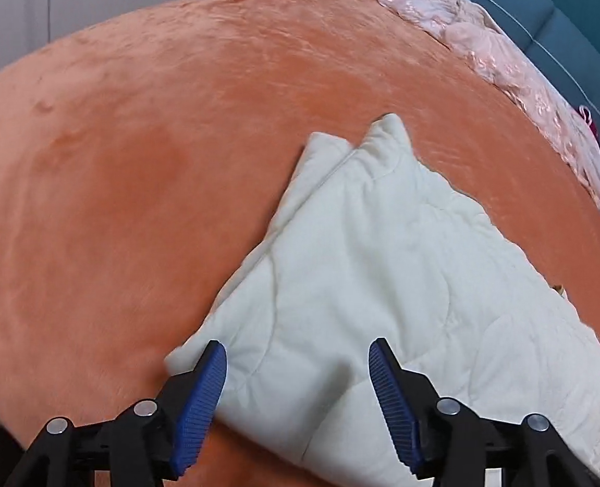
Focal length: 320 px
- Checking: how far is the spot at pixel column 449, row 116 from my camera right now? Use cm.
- About 51.0 centimetres from the camera.
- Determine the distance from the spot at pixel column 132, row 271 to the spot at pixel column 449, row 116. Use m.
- Roughly 0.560 metres in a straight line.
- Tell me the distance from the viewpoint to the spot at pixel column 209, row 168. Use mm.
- Maybe 228 millimetres.
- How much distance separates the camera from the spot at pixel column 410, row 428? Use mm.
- 68 millimetres from the camera.
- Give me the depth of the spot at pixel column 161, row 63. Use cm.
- I'd estimate 27.6 centimetres.
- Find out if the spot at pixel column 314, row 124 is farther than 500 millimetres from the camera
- No
